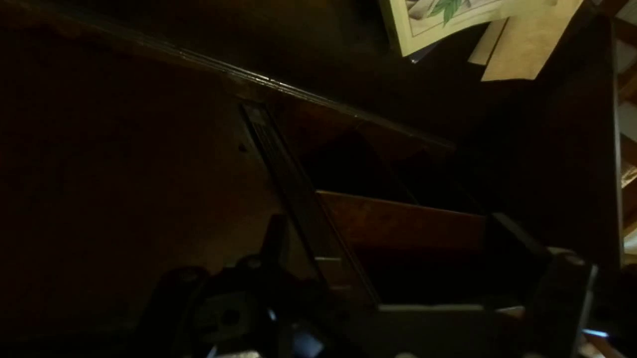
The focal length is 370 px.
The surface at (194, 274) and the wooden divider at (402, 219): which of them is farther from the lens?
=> The wooden divider at (402, 219).
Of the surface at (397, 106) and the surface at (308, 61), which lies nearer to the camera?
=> The surface at (308, 61).
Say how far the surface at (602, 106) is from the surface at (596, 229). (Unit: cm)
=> Approximately 14.6 centimetres.
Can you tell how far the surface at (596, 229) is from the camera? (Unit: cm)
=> Approximately 42.4 centimetres.
